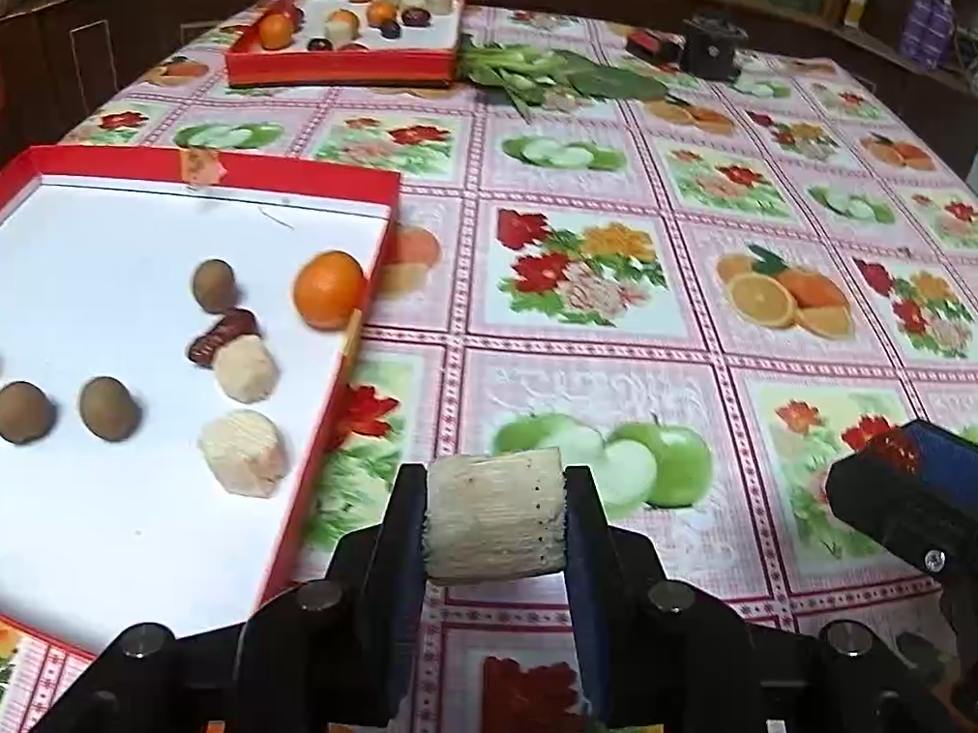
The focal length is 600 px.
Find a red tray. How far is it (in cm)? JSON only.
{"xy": [423, 55], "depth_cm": 44.4}
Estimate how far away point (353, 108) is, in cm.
43.1
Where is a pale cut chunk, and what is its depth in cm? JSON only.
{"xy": [492, 510], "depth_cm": 10.4}
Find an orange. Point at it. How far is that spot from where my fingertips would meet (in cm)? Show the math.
Where the fingertips would meet: pixel (493, 484), depth ≈ 13.1 cm
Orange: pixel (326, 291), depth ≈ 23.5 cm
Forward = object depth − fingertip depth = 23.5 − 13.1 = 10.4 cm
Right of the fingertips ≈ -6.8 cm
Down from the fingertips ≈ -5.0 cm
Total distance = √(forward² + right² + down²) = √(10.4² + (-6.8)² + (-5.0)²) = 13.4 cm
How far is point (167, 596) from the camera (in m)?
0.16
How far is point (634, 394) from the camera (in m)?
0.25
